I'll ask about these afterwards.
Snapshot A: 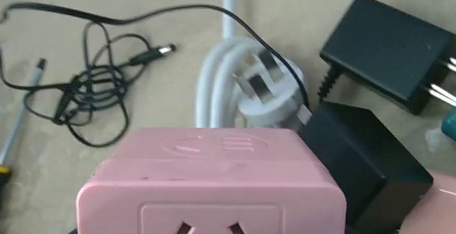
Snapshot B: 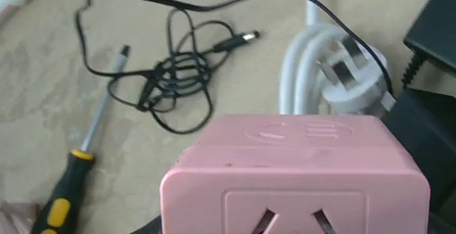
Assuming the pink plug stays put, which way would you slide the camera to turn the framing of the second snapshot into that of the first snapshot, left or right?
Right.
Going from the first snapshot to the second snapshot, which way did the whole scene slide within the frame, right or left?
Right.
